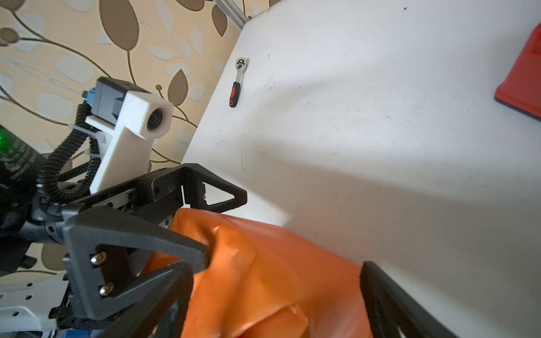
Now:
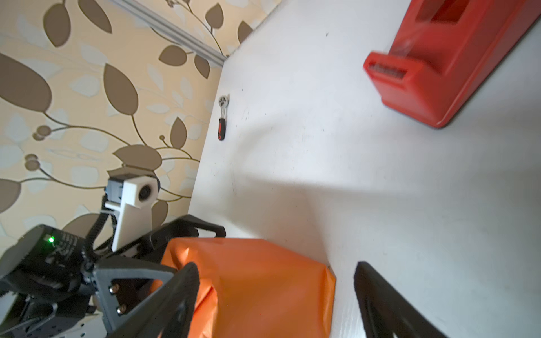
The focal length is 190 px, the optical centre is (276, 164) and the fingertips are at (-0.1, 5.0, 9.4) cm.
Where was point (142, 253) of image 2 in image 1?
[136, 203]
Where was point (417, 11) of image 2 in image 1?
out of view
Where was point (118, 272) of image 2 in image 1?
[111, 236]
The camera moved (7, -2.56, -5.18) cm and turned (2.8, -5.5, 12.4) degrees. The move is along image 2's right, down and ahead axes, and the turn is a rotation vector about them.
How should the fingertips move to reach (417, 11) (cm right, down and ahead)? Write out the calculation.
Match in image 1: out of view, so can't triangulate
Depth by eye ~ 13.6 cm
Right of the camera ~ 10.1 cm
Down from the camera ~ -10.3 cm
Offset = (right, down, depth) - fingertips = (10.1, -10.3, 13.6) - (-0.1, 5.0, 9.4) = (10.2, -15.3, 4.2) cm
Between the fingers? no
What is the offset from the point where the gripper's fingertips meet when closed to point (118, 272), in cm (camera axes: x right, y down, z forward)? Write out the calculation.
Match in image 1: (111, 236)
Lens distortion: small
Without the rotation = (111, 236) rotated by (-2.8, 5.5, -12.4) degrees = (156, 272)
Shift in x = 156 - 118 = 38 px
Pixels from centre = 156 - 276 = -120 px
Depth = (focal length * move right - pixels from centre * move ahead) / shift = (190 * 7 - (-120) * (-5.18)) / 38 = (1330 - 621.6) / 38 = 708.4 / 38 = 18.6 cm
Right of the camera ~ -15.6 cm
Down from the camera ~ 10.0 cm
Offset = (right, down, depth) - fingertips = (-15.6, 10.0, 18.6) - (-0.1, 5.0, 9.4) = (-15.5, 5.0, 9.2) cm
Between the fingers? no
